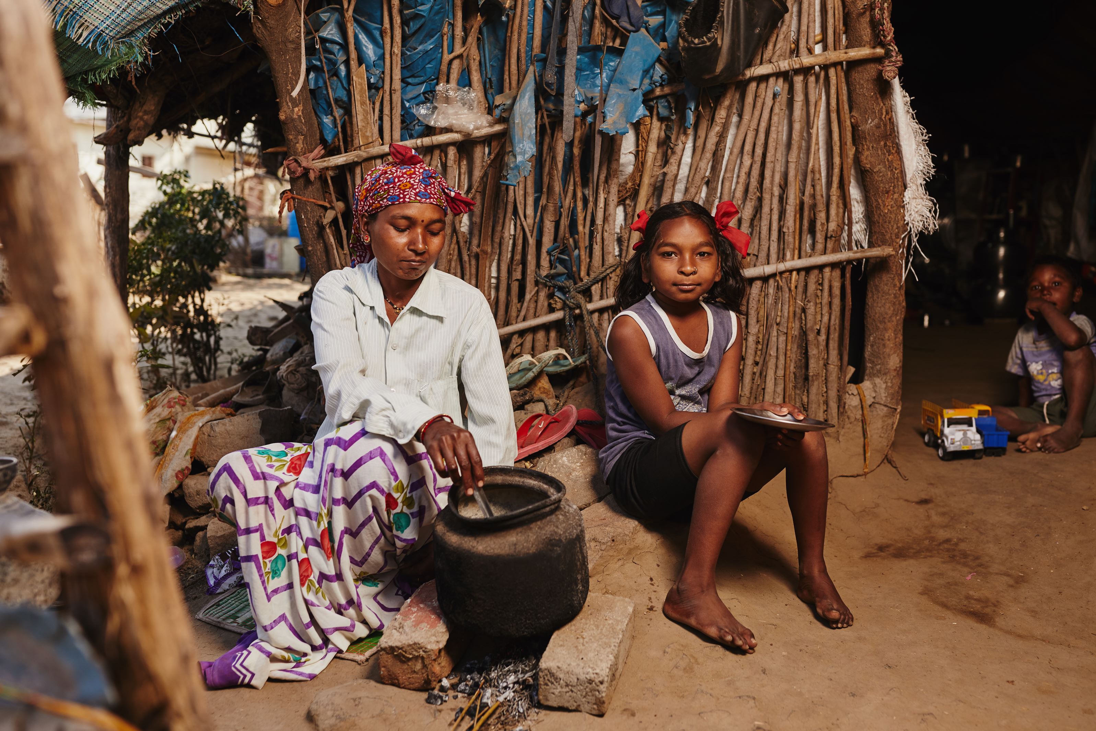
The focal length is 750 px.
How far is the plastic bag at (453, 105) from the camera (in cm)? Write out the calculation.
Endpoints: (412, 108), (495, 121)
Real span ≈ 39.2 cm
Span in the image = √((495 - 412)² + (121 - 108)²) = 84 px
Distance from the camera = focal length · real span / span in the image = 750 · 39.2 / 84 = 350.0 cm
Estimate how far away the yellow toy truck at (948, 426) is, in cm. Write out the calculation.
Endpoints: (924, 438), (982, 438)
Real span ≈ 28.9 cm
Span in the image = 982 - 924 = 58 px
Distance from the camera = focal length · real span / span in the image = 750 · 28.9 / 58 = 373.7 cm
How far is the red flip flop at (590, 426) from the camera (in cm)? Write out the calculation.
Endpoints: (591, 409), (591, 447)
Real span ≈ 17.0 cm
Span in the image = 447 - 409 = 38 px
Distance from the camera = focal length · real span / span in the image = 750 · 17.0 / 38 = 335.5 cm
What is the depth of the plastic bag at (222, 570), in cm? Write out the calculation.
Endpoints: (218, 553), (226, 591)
Real span ≈ 15.9 cm
Span in the image = √((226 - 218)² + (591 - 553)²) = 39 px
Distance from the camera = focal length · real span / span in the image = 750 · 15.9 / 39 = 305.8 cm
